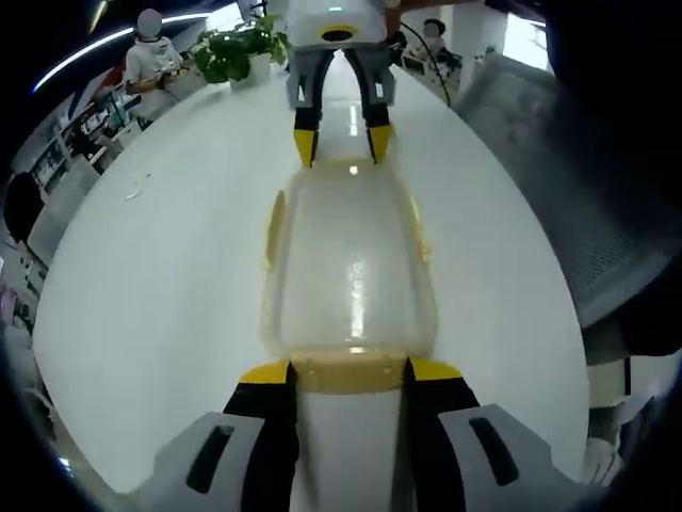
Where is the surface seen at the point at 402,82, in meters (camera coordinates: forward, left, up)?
(0.465, -0.149, 0.468)

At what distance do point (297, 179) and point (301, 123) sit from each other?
0.192ft

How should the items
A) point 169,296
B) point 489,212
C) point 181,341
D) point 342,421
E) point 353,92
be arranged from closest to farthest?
point 342,421 → point 181,341 → point 169,296 → point 489,212 → point 353,92

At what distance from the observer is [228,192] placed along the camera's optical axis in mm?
217

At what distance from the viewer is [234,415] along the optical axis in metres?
0.058

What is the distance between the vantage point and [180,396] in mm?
104

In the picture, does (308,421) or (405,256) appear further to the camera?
(405,256)

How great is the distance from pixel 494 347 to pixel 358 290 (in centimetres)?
10.5

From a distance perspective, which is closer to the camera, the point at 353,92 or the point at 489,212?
the point at 489,212

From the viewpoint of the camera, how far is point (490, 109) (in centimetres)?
28.0

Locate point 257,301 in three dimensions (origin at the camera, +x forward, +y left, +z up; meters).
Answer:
(0.147, 0.063, -0.032)

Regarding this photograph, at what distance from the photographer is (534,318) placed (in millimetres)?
127

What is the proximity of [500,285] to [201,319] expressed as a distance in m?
0.229

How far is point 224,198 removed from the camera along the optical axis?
212mm

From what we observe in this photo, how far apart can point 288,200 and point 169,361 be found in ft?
0.574

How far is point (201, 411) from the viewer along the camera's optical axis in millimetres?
101

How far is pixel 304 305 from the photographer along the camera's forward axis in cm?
14.4
